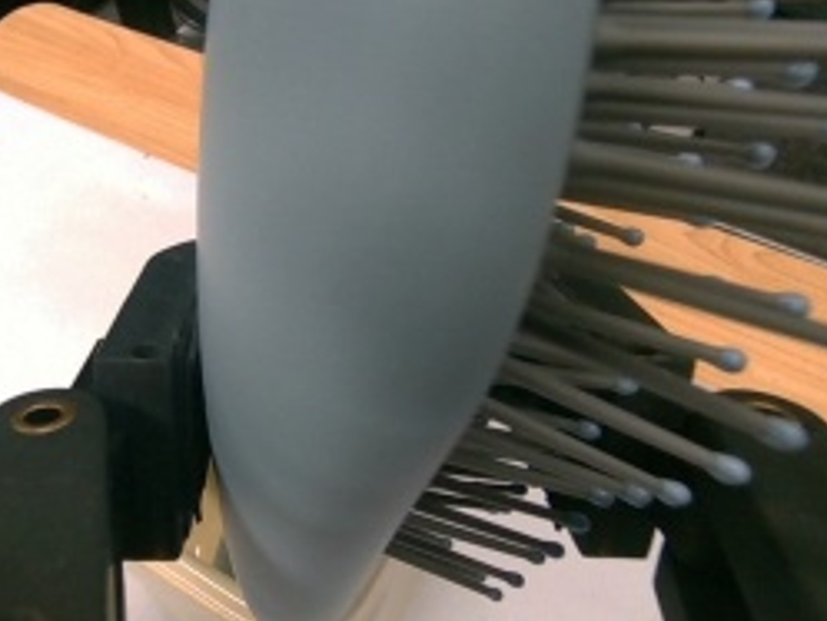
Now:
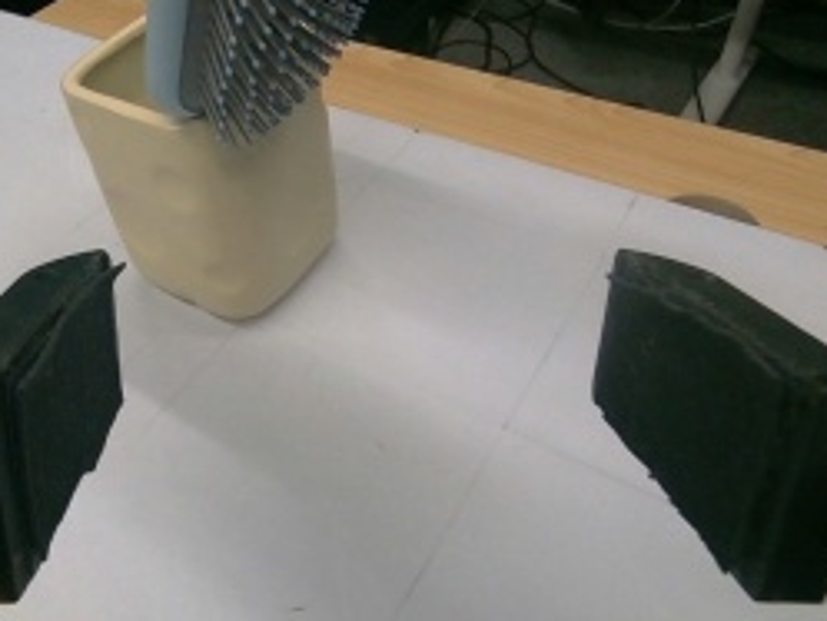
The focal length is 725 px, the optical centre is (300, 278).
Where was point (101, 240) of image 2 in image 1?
hidden
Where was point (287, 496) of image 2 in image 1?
out of view
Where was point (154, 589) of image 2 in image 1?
out of view
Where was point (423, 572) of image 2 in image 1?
out of view
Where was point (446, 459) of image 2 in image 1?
out of view
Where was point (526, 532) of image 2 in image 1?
out of view
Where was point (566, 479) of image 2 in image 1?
out of view
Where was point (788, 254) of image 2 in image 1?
out of view
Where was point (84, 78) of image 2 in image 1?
hidden
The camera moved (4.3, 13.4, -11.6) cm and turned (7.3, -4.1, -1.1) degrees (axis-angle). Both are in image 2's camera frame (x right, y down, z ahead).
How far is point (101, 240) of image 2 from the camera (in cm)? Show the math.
Same point in image 1: hidden, so can't triangulate
Depth ≈ 37.0 cm
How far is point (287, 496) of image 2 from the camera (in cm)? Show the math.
Same point in image 1: out of view, so can't triangulate
Depth ≈ 26.0 cm
